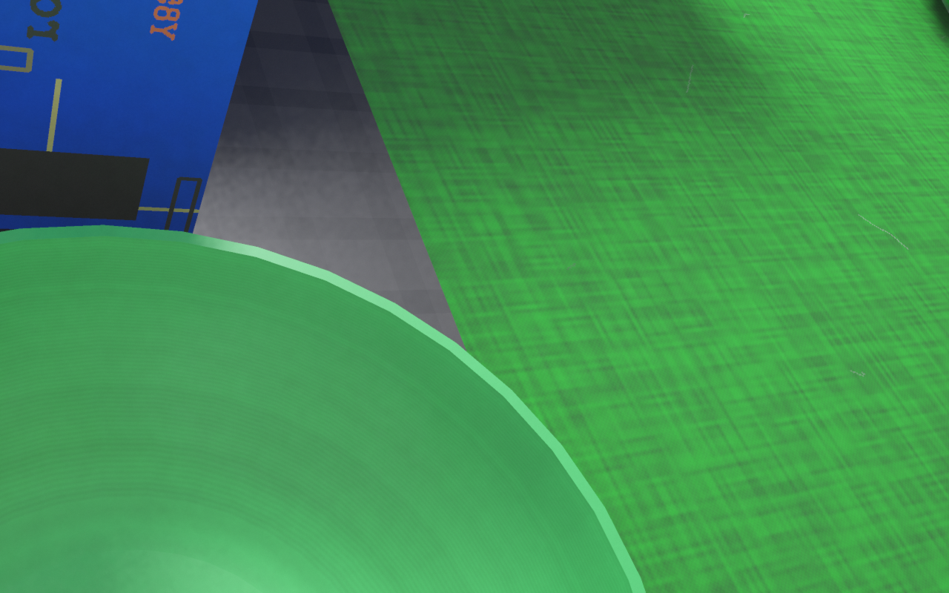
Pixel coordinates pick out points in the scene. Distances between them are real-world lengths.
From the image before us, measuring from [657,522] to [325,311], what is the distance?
11.0cm

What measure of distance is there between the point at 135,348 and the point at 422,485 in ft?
0.223

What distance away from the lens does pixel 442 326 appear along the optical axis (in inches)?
11.96

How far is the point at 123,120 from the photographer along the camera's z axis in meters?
0.253

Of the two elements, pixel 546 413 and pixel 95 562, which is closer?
pixel 95 562

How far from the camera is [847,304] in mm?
384

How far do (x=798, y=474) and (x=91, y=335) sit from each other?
0.201 meters

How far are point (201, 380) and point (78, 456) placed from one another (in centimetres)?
2.9

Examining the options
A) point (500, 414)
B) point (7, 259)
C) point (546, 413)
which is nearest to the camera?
point (7, 259)

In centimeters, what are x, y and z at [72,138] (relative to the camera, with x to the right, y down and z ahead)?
(-9.2, -3.6, 25.3)

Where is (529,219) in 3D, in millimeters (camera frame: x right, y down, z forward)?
(18, -25, 350)

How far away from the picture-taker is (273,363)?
0.794 ft

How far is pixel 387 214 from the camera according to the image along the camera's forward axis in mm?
325

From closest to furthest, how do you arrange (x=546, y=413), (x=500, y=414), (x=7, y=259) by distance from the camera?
(x=7, y=259) → (x=500, y=414) → (x=546, y=413)

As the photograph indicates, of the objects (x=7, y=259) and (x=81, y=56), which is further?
(x=81, y=56)

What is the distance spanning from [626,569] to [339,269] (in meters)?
0.125

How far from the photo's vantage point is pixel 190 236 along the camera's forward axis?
23.2 cm

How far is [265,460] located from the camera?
0.241 metres

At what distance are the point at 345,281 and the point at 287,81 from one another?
0.128 metres

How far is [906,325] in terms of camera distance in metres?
0.389

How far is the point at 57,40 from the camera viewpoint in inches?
9.12

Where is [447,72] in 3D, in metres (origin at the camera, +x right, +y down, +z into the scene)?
(-0.009, -0.078, 0.385)
